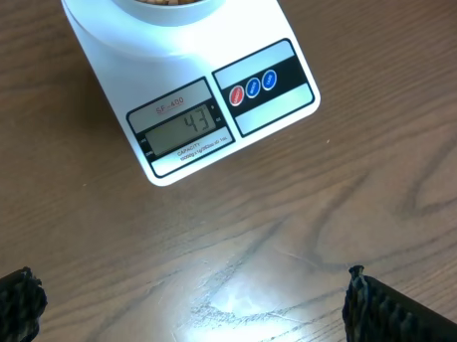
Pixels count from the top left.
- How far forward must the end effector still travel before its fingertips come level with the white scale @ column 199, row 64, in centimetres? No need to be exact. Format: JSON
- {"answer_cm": 19}
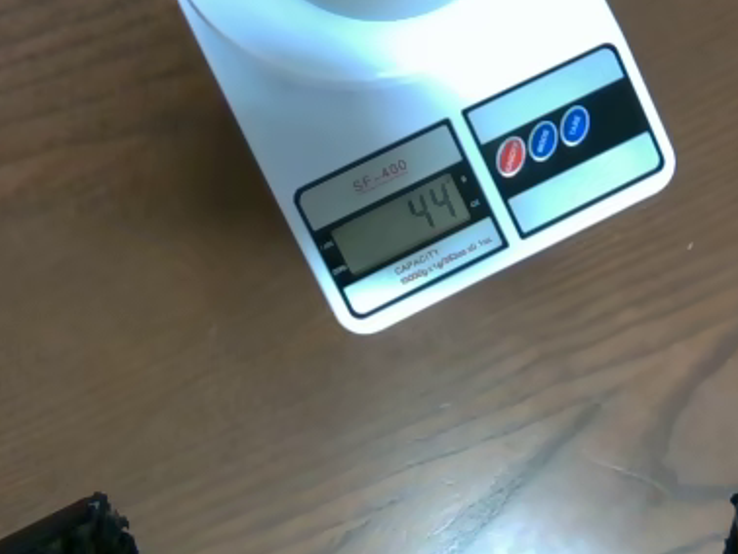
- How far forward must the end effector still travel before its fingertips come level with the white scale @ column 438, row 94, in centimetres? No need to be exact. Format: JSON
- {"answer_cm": 19}
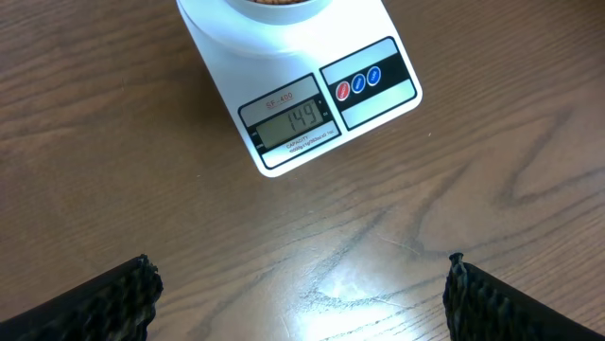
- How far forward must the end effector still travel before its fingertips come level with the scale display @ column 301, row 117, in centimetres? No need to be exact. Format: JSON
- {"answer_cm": 17}
